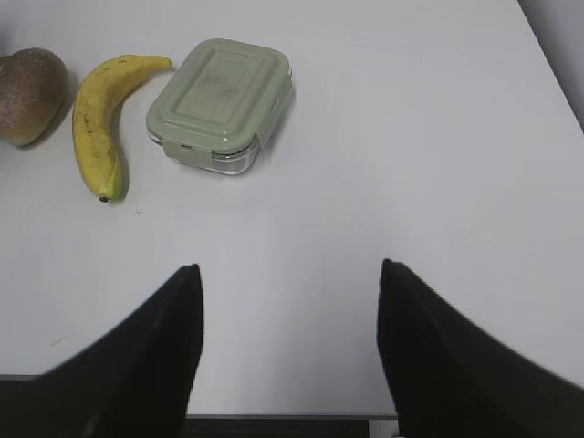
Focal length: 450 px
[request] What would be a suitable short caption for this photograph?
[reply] Assorted items on a white table
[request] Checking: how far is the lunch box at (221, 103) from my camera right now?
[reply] 40.1 cm.
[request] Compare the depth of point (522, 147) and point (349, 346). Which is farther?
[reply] Point (522, 147).
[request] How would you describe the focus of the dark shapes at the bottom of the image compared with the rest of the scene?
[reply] The dark shapes at the bottom appear blurred, whereas the items on the surface appear noticeably sharper.
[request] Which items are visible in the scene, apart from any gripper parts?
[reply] A banana, a grey-green lidded container and a rounded brown object are visible on a white surface.
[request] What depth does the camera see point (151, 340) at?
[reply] 8.3 cm.
